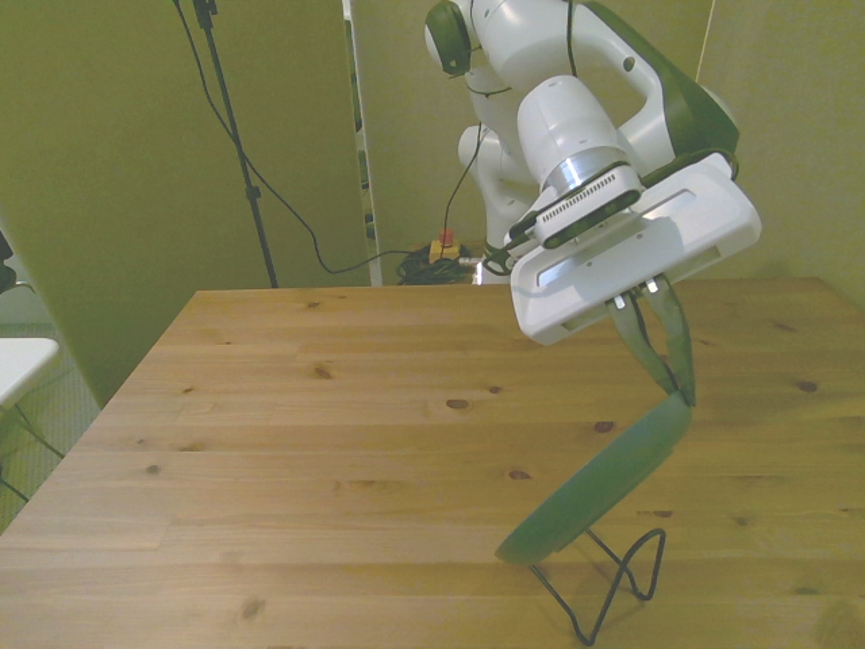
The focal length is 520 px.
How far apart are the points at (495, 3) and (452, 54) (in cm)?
15.5
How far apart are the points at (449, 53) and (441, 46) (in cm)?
1.5
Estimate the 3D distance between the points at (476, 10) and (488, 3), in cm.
1.8
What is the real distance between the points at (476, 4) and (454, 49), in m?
0.12
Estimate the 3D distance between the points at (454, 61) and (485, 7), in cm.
16.0
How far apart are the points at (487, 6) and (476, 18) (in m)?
0.02
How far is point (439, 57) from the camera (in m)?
0.78
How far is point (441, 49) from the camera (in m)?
0.76
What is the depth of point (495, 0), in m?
0.62
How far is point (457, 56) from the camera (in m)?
0.77
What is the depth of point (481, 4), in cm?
63.0
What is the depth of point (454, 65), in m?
0.79
